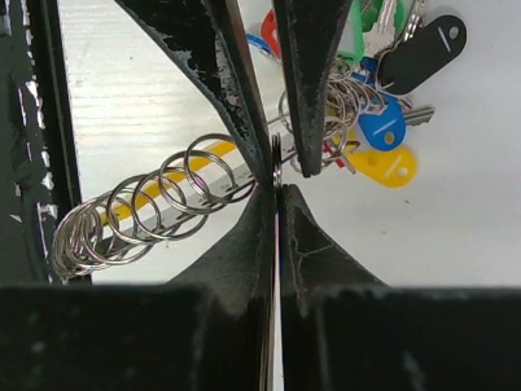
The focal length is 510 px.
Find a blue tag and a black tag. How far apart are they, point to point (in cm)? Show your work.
Blue tag: at (384, 130), depth ≈ 24.4 cm
Black tag: at (438, 42), depth ≈ 23.5 cm
Offset in the image plane ≈ 4.7 cm
Depth offset = 24.4 − 23.5 = 0.9 cm
Straight-line distance = √(offset in the image plane² + depth offset²) = √(4.7² + 0.9²) = 4.8 cm
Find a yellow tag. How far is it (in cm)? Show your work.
Pixel: (393, 168)
Opposite edges: (358, 171), (416, 164)
Size in pixels = √((416 − 358)² + (171 − 164)²) = 58 px
Actual size ≈ 3.0 cm
Depth = focal length × actual size / size in pixels = 510 × 3.0 / 58 = 26.4 cm
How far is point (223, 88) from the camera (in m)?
0.104
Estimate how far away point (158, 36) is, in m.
0.089
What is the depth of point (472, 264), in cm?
27.5
